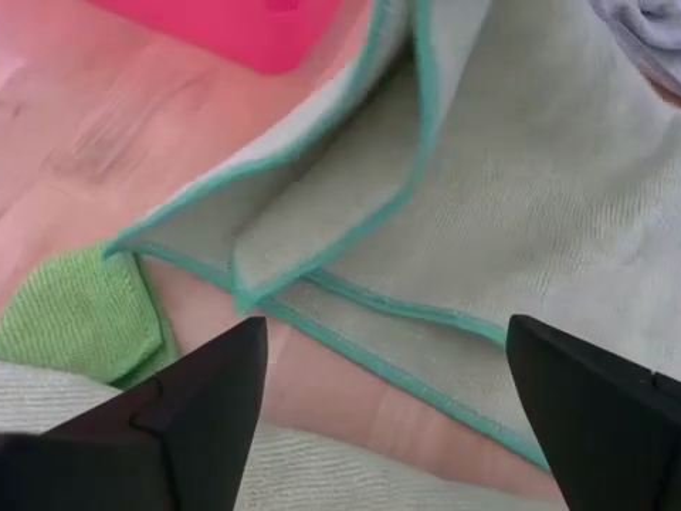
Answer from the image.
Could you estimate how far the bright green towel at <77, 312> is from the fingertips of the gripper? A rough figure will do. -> 13 cm.
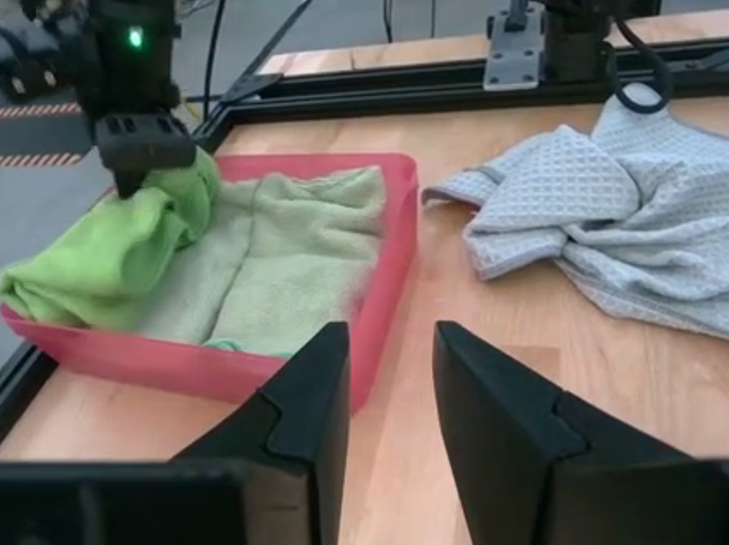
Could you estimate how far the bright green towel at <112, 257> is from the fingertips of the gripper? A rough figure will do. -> 29 cm.
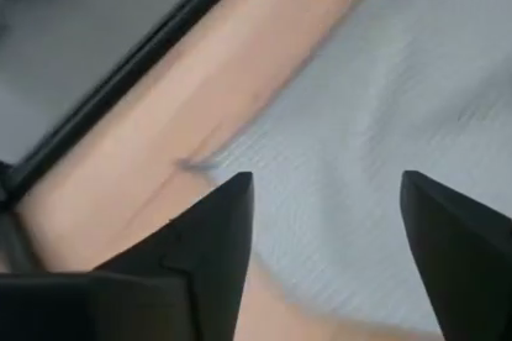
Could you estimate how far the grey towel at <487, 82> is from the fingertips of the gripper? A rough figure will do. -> 23 cm.
